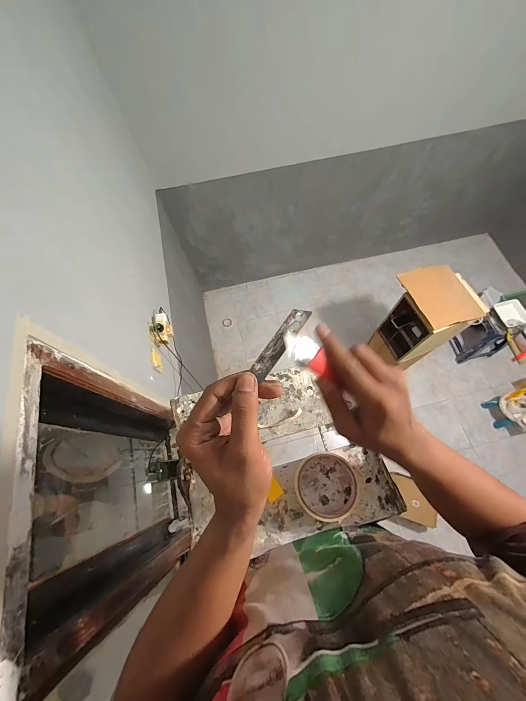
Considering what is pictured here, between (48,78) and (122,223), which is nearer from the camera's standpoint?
(48,78)

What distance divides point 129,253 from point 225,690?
1.097 meters

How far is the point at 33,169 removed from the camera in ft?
1.920

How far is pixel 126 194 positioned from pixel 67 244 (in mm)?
572

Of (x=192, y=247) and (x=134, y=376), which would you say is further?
(x=192, y=247)

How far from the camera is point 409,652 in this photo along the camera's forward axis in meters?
0.188

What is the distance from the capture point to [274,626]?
241mm

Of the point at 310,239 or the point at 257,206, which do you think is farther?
the point at 310,239

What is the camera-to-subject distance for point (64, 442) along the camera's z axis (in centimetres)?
101.5

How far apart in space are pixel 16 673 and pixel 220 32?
5.994 ft

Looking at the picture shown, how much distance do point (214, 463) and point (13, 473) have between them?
337mm

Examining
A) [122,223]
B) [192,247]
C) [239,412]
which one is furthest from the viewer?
[192,247]

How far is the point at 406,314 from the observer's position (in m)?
1.656

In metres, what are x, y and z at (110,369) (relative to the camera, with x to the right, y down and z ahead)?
(-0.379, 0.046, 0.680)

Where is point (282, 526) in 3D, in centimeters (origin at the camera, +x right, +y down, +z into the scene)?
(2.8, 24.7, 38.3)

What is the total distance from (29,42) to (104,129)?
0.380m

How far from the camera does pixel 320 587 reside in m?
0.282

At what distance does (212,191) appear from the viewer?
1.853 meters

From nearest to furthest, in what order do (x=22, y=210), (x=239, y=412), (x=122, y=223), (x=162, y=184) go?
(x=239, y=412) → (x=22, y=210) → (x=122, y=223) → (x=162, y=184)

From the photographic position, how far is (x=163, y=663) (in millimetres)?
259

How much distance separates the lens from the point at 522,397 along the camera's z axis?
191.7cm

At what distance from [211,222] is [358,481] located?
6.806 ft

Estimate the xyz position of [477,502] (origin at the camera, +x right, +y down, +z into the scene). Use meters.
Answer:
(0.262, 0.186, 0.335)
